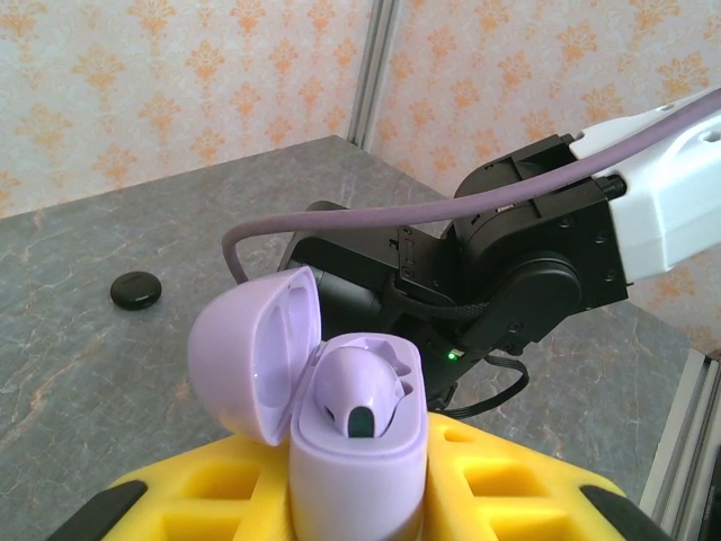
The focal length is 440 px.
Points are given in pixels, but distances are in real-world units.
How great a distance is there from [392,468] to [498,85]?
0.774 metres

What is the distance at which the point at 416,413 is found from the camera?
6.7 cm

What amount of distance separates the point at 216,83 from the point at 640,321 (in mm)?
700

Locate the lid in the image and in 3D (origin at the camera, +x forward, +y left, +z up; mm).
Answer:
(242, 355), at (59, 15, -11)

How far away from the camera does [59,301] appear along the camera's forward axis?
450mm

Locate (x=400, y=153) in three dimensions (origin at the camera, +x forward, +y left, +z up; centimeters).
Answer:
(90.2, -9.2, 23.9)

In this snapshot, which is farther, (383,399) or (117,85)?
(117,85)

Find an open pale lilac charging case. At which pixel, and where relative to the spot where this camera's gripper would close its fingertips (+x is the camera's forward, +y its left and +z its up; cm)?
[358, 479], offset (-3.6, 0.1, 0.8)

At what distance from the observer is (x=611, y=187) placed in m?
0.171

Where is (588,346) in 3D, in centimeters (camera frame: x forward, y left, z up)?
(55.4, -29.4, -9.4)

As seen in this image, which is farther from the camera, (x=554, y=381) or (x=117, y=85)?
(x=117, y=85)

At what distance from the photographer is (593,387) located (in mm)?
501

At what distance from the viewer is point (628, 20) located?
0.576 meters

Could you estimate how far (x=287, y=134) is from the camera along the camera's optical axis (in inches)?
32.08

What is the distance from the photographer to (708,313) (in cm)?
63.1

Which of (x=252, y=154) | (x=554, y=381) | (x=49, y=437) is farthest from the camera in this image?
(x=252, y=154)

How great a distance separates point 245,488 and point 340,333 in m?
0.156

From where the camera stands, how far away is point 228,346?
60 millimetres

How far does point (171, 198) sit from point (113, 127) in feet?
0.376
